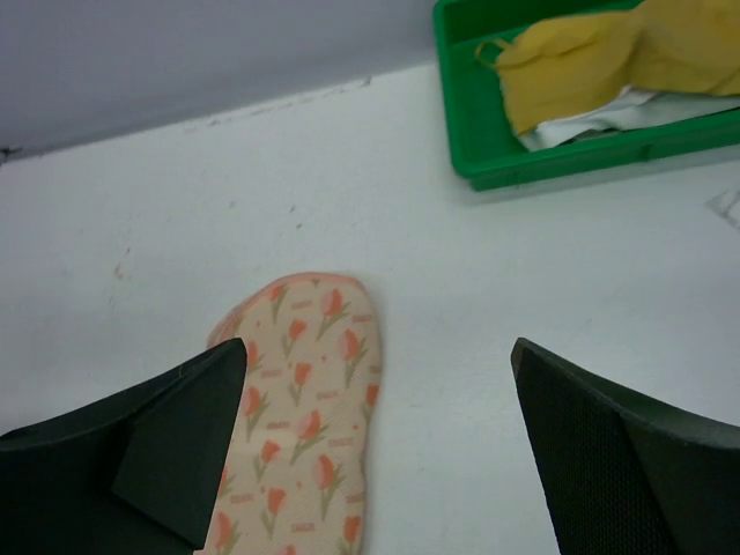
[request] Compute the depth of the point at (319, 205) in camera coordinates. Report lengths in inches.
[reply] About 22 in.
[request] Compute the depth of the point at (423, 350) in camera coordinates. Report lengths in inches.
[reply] About 18 in.
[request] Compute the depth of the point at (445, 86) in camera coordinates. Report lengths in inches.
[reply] About 19 in.
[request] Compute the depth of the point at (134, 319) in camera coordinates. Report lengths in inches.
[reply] About 22 in.
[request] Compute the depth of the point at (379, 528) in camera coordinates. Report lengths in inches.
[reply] About 16 in.
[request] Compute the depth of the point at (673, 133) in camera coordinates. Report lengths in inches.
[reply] About 16 in.
